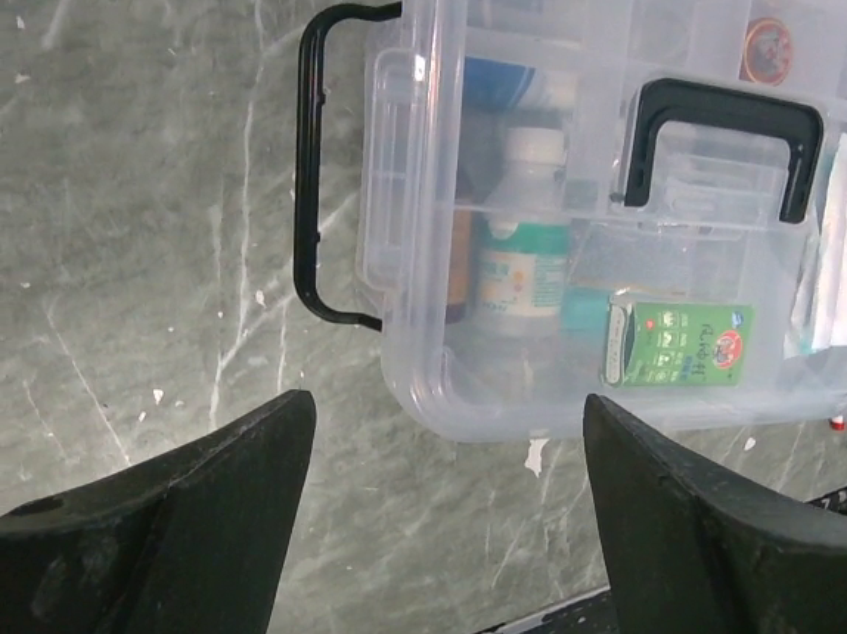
Q1. What is the depth gap between the gripper fingertips and the lid @ (716, 274), along the approach direction only?
A. 2.9cm
B. 7.2cm
C. 11.5cm
D. 4.5cm
A1. B

Q2. What side-to-side motion aligns the claw with the green packet?
A. right by 6.8cm
B. left by 6.8cm
A2. A

Q3. The black handle @ (313, 98): left or right of the hand?
A. right
B. left
A3. B

Q4. Where's the lid @ (716, 274) relative to the claw, left or right?
A. left
B. right
A4. B

Q5. Is the gripper going to be short of the black handle @ (313, 98) even after moving 35cm in the direction it points?
A. Yes
B. No
A5. B

